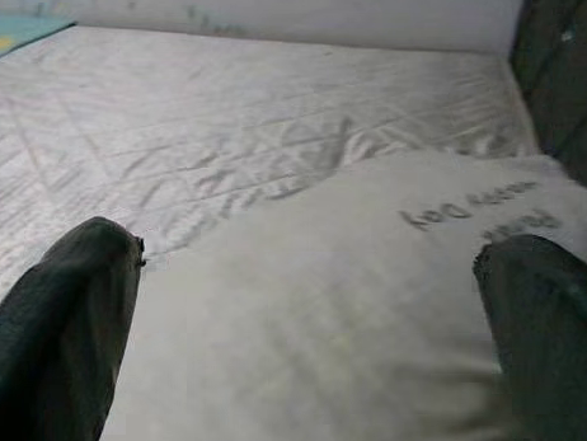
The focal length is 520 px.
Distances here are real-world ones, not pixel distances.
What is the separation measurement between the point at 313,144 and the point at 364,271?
55.3cm

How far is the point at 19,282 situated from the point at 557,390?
79 millimetres

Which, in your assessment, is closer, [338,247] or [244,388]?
[244,388]

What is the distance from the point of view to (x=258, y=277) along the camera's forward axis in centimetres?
37.4

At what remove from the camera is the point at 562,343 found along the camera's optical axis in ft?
0.254

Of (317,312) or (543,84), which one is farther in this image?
(543,84)

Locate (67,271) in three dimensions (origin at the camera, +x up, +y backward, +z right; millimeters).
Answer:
(-7, -72, -32)

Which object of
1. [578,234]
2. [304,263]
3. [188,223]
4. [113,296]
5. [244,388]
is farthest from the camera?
[188,223]

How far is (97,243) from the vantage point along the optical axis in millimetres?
84

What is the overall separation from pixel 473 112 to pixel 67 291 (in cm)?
103.6

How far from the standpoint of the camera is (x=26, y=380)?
5.7cm

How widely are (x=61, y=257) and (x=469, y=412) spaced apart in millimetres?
303

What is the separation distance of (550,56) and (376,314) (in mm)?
776

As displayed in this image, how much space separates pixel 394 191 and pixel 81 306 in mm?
421

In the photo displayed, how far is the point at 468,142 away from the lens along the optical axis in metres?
0.911

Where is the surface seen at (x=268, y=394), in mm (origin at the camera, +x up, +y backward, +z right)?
(-100, -299, -14)

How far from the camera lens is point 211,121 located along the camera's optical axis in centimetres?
97.1

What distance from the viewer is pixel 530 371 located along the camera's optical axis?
8.7cm

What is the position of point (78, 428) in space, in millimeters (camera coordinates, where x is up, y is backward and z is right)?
(-30, -72, -31)

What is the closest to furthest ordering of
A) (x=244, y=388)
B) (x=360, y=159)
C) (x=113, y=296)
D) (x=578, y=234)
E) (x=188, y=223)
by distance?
(x=113, y=296)
(x=244, y=388)
(x=578, y=234)
(x=188, y=223)
(x=360, y=159)

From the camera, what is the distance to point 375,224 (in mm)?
422

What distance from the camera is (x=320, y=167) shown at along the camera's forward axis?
0.840 metres

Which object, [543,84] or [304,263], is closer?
[304,263]
